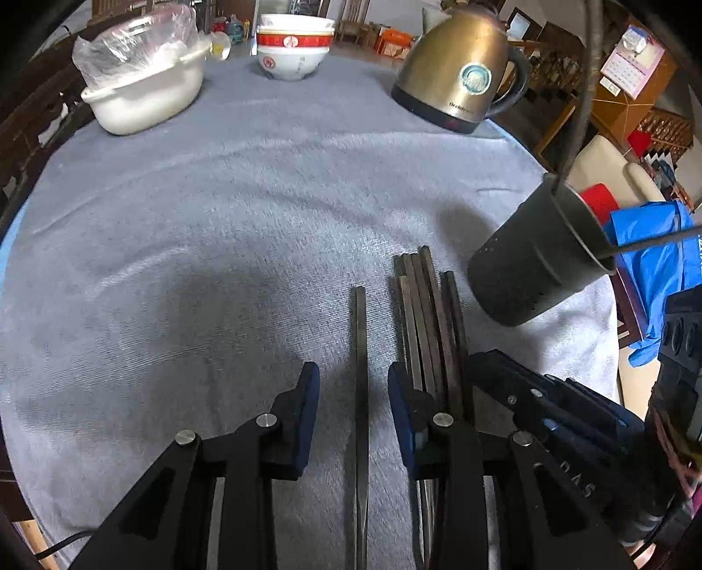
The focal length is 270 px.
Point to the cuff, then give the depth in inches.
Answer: No cuff in view, so I can't say.
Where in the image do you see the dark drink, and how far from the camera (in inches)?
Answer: The camera can't see the dark drink from here.
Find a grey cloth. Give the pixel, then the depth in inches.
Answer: 220,219, 6.8 in
